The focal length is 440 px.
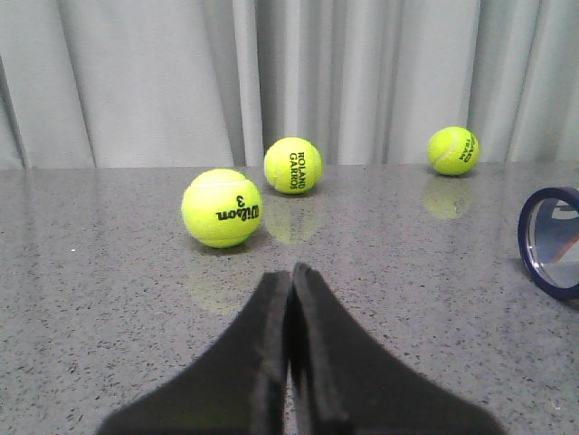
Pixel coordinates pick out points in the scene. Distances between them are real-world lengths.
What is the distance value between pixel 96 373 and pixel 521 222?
303 mm

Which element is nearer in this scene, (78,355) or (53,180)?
(78,355)

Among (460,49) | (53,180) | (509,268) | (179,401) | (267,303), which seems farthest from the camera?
(460,49)

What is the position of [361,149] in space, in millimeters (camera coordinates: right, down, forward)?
(107, -71, 665)

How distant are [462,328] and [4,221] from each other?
0.435 meters

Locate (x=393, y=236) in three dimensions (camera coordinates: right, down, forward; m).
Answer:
(0.096, 0.037, 0.414)

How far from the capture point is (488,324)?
0.933 feet

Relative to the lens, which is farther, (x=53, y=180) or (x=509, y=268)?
(x=53, y=180)

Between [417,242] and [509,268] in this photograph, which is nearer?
[509,268]

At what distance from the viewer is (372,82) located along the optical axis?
63.7cm

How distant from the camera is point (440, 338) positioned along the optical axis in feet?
0.890

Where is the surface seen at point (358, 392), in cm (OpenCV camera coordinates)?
(1.0, 2.8, 6.4)

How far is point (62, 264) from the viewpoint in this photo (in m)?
0.363

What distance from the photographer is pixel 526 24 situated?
2.047 ft

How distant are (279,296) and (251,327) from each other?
1.7cm

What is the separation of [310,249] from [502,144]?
0.444 metres

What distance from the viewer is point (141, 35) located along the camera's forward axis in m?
0.595

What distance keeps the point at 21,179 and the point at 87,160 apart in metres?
0.087

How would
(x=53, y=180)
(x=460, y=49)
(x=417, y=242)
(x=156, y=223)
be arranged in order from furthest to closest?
(x=460, y=49) > (x=53, y=180) > (x=156, y=223) > (x=417, y=242)

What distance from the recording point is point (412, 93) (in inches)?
25.78

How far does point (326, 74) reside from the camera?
641 mm

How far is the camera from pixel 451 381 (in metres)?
0.237

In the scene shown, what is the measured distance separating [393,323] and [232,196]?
6.24 inches
